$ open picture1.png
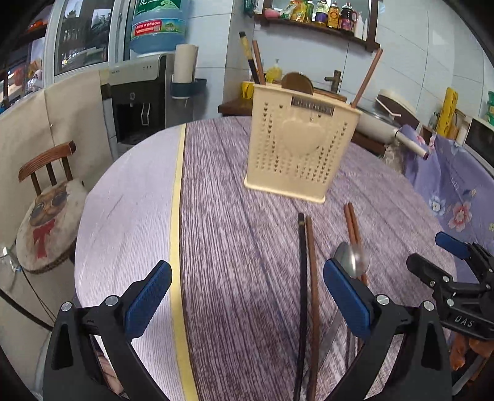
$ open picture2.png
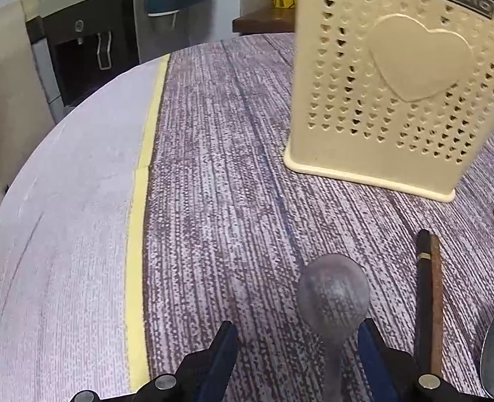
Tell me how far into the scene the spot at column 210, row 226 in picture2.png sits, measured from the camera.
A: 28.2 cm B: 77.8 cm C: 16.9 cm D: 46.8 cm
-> C
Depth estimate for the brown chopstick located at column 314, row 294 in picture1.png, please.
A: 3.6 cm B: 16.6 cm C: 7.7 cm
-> B
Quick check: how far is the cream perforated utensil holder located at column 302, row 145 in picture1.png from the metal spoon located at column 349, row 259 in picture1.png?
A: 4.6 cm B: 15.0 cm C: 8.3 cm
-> B
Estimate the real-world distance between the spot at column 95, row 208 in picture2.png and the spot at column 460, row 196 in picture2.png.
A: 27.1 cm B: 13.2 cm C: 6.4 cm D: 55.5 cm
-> A
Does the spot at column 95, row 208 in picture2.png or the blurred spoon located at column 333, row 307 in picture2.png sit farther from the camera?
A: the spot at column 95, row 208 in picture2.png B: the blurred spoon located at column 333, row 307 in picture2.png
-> A
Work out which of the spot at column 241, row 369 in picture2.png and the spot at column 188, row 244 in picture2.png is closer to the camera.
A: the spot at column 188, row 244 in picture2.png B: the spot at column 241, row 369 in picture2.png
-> B
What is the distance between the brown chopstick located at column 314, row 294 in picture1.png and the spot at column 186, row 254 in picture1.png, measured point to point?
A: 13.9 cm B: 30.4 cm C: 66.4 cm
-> A
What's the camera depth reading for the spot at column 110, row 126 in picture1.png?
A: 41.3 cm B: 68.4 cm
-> B
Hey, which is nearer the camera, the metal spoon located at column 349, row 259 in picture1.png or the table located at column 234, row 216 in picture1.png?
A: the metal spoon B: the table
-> A
